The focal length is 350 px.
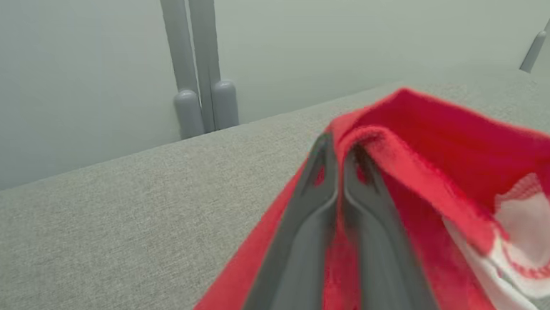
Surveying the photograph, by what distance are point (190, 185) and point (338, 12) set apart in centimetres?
48.6

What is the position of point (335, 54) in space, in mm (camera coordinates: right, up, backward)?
(126, 209, -704)

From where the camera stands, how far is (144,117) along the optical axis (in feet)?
2.035

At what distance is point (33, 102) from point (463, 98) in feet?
1.931

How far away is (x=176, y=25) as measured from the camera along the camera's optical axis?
0.543 meters

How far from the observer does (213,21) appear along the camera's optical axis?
56.4cm

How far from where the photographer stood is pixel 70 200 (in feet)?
0.988

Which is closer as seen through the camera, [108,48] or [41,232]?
[41,232]

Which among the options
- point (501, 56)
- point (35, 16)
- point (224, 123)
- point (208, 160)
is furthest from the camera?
point (501, 56)

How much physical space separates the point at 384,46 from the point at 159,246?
0.656 meters

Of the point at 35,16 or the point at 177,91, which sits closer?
the point at 35,16

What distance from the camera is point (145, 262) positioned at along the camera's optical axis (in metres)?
0.253

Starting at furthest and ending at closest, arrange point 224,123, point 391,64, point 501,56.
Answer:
point 501,56 → point 391,64 → point 224,123

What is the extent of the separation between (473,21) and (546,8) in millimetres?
309

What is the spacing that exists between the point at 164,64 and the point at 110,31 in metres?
0.090

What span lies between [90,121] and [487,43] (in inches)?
37.61

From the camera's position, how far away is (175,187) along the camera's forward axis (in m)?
0.307

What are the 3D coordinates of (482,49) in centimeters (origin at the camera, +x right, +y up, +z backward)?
(58.1, 29.4, -88.3)

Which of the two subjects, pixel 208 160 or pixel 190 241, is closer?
pixel 190 241

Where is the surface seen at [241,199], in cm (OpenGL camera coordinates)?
(-2.6, -3.6, -29.4)

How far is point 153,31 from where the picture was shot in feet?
1.743

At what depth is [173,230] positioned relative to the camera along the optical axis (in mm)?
273

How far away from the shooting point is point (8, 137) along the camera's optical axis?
21.55 inches
